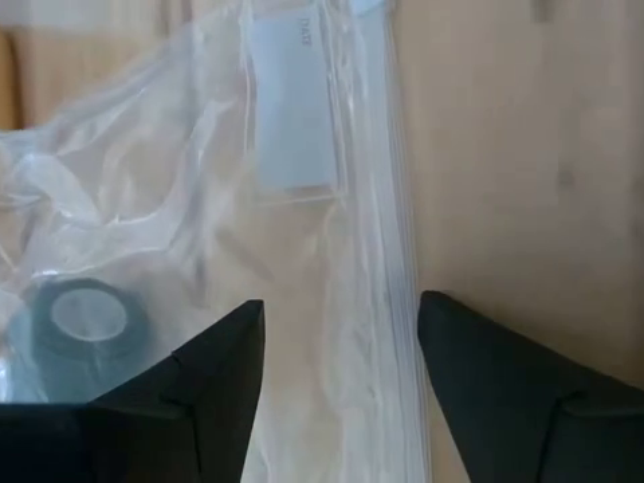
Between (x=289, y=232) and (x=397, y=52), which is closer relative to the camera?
(x=397, y=52)

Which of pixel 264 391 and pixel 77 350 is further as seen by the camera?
pixel 77 350

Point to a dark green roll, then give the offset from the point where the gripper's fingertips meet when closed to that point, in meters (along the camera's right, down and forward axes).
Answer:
[74, 326], offset (-0.126, 0.021, 0.096)

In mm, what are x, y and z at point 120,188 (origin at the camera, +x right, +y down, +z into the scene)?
(-91, -24, 192)

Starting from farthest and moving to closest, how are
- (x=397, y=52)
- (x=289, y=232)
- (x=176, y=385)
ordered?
(x=289, y=232), (x=397, y=52), (x=176, y=385)

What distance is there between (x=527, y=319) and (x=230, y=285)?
0.10m

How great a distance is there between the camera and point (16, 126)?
0.28m

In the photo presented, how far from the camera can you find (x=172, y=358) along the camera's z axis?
0.232 ft

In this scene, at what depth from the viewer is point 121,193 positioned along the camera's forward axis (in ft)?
0.63

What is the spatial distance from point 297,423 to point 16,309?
18.8 centimetres

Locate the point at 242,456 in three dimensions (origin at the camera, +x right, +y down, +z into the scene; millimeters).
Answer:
(-15, 41, 82)

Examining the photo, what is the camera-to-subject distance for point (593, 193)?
0.08 m

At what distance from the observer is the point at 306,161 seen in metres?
0.13

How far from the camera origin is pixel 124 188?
0.19 metres

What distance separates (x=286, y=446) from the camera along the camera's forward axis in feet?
0.46

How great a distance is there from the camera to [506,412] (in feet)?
0.24

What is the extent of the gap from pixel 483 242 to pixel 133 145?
0.16 meters
